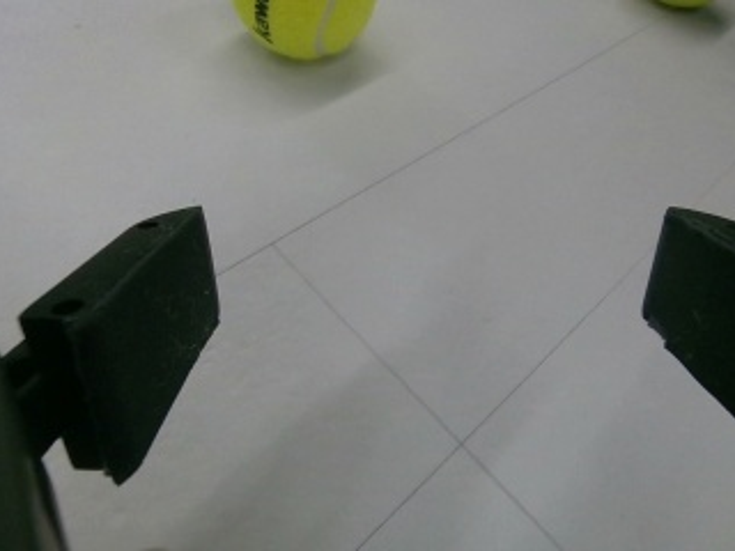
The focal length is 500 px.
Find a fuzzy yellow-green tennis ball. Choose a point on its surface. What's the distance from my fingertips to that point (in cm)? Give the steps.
Where the fingertips would meet: at (421, 254), depth ≈ 10.8 cm
Fuzzy yellow-green tennis ball: at (306, 28), depth ≈ 20.7 cm
Forward = object depth − fingertip depth = 20.7 − 10.8 = 9.9 cm
Right of the fingertips ≈ -4.4 cm
Down from the fingertips ≈ -9.8 cm
Straight-line distance = √(forward² + right² + down²) = √(9.9² + (-4.4)² + (-9.8)²) = 14.6 cm
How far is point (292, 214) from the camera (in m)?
0.183
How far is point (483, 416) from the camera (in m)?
0.149
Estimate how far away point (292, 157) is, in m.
0.199
